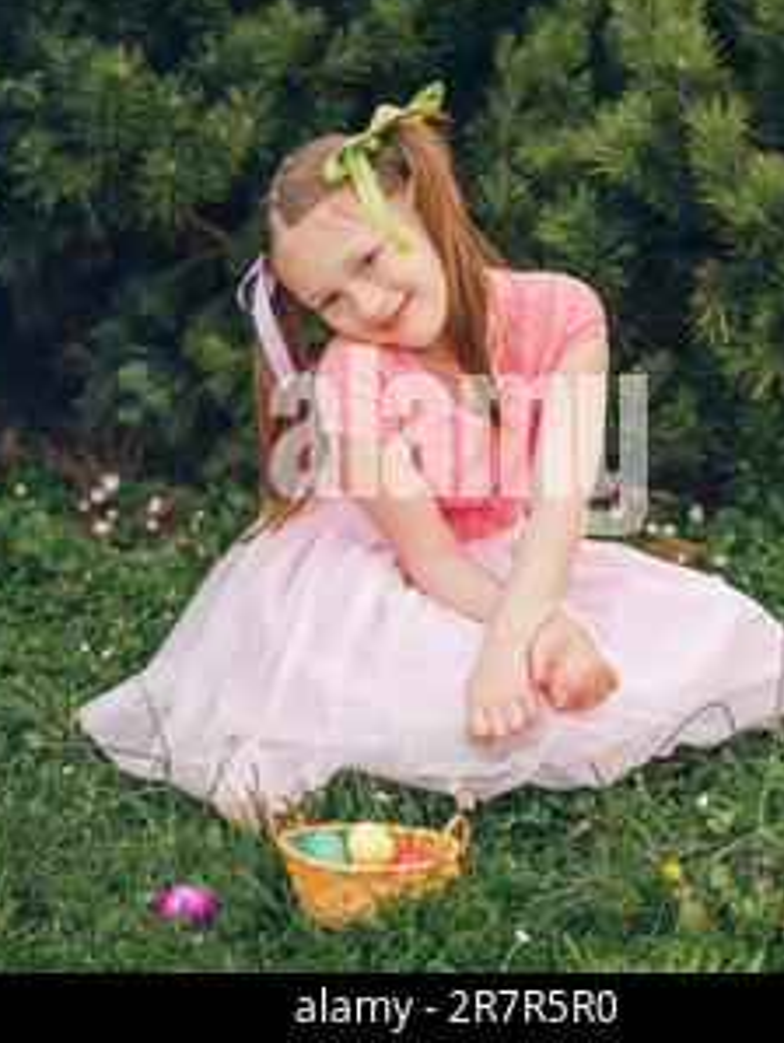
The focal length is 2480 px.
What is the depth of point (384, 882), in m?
3.46
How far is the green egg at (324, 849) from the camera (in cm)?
358.0
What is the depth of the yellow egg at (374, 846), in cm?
354.5
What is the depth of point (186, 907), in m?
3.54
